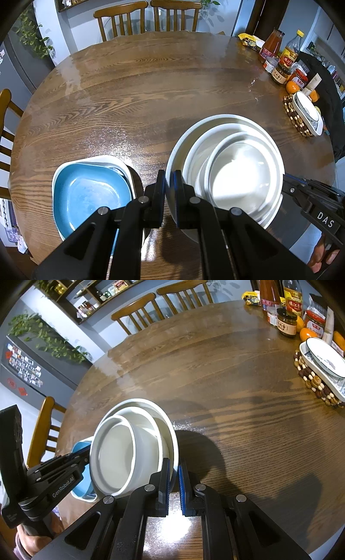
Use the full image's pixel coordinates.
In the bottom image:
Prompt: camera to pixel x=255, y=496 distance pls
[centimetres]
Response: 12.7 cm

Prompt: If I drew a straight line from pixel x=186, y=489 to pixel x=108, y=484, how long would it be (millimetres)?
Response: 107 mm

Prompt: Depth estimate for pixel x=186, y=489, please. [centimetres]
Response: 7.8 cm

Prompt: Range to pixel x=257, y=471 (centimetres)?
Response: 13.9 cm

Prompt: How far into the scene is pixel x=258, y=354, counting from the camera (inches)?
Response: 7.9 in

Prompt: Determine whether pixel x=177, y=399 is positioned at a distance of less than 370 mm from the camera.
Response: yes

